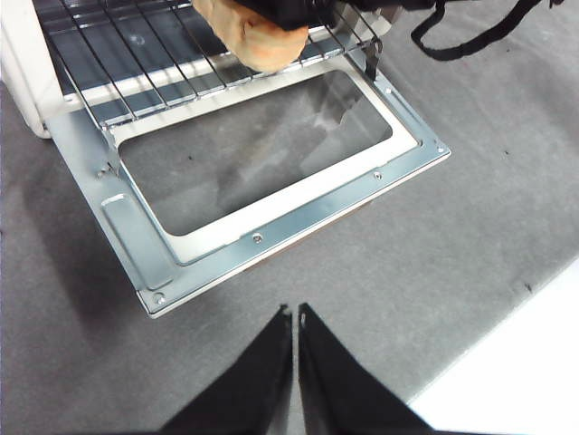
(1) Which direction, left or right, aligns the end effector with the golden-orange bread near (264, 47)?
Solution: left
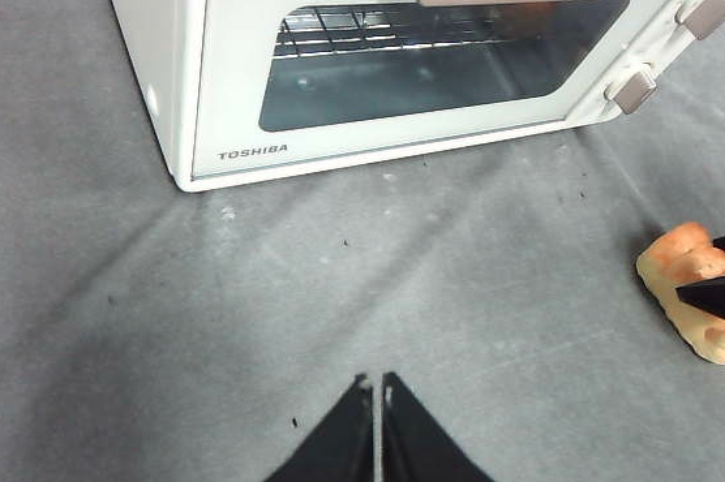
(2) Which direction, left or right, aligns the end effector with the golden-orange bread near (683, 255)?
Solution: right
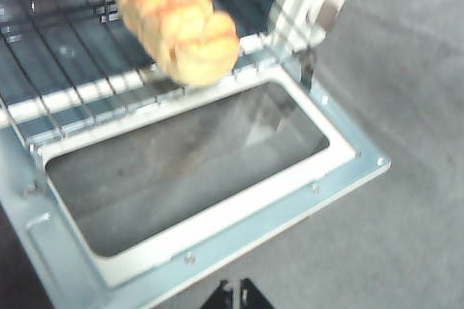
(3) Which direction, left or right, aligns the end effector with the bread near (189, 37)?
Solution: left
